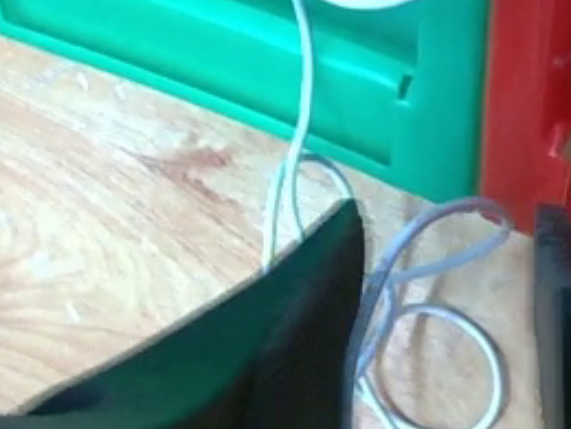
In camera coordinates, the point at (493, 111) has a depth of 0.143m.
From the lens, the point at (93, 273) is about 0.237m away.
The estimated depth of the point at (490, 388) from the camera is 0.196m.
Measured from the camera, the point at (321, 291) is 0.106m away.
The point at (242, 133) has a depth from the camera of 0.222m.
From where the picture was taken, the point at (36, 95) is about 0.245m away.
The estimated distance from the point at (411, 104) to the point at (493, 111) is 0.016m.
